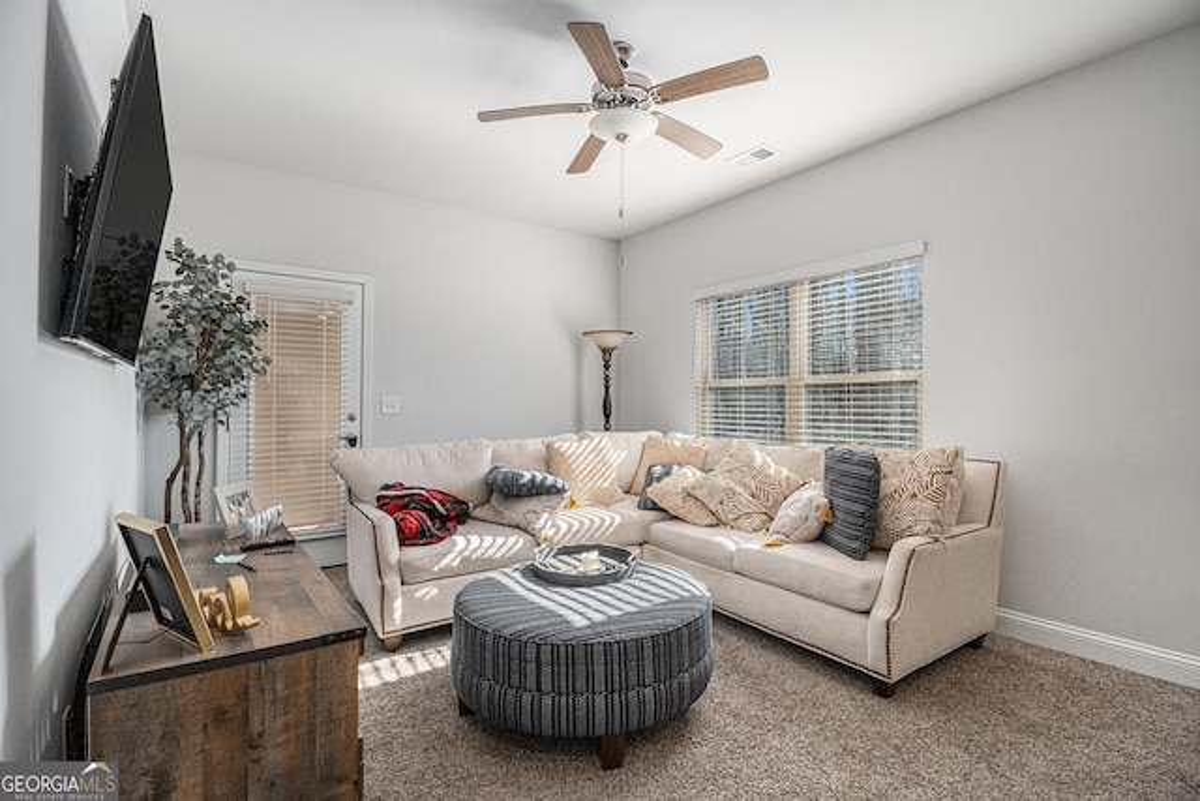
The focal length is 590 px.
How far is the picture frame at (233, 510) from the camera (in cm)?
243.6
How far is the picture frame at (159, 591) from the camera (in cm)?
118.2
